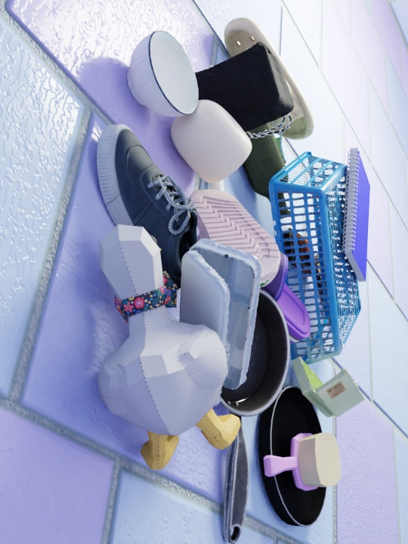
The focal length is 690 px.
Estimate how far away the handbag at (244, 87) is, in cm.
112.6
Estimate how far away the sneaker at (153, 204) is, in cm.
87.3
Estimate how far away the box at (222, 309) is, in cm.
86.4
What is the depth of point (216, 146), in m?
0.989
